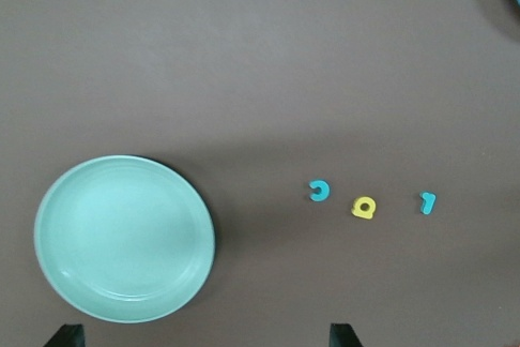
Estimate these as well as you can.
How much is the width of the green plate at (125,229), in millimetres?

200

